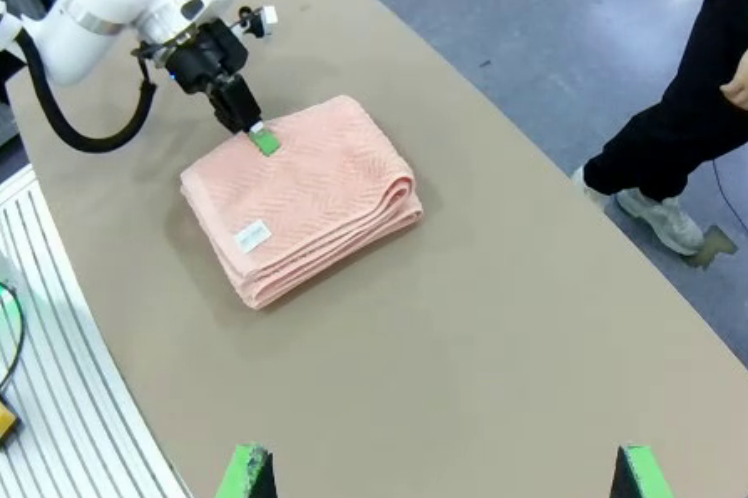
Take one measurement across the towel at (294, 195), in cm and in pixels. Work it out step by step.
Physical span ~ 24.3 cm
Opposite edges: (212, 241), (390, 142)
Span in pixels = sqrt((390 - 212)**2 + (241 - 142)**2) = 204 px
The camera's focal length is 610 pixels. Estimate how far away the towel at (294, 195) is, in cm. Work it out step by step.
Depth = focal length * physical span / span in pixels = 610 * 24.3 / 204 = 72.7 cm
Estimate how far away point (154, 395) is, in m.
0.643
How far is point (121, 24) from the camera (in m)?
0.593
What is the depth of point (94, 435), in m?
0.759
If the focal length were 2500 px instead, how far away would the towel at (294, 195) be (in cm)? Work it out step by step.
Depth = focal length * physical span / span in pixels = 2500 * 24.3 / 204 = 297.8 cm
